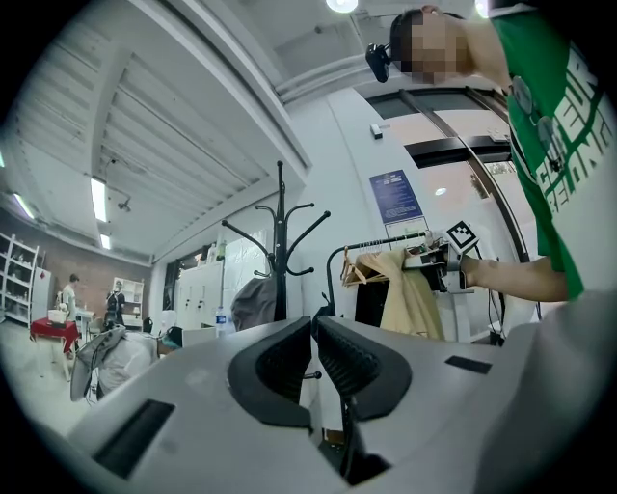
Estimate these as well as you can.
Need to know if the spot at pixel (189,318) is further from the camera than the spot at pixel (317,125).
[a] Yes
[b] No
[b] No
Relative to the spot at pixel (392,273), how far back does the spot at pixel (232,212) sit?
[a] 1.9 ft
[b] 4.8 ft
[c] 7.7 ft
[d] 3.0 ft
[b] 4.8 ft
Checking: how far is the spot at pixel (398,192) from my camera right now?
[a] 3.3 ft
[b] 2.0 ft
[a] 3.3 ft
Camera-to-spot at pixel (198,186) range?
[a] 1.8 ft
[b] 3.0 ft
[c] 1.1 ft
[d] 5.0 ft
[d] 5.0 ft
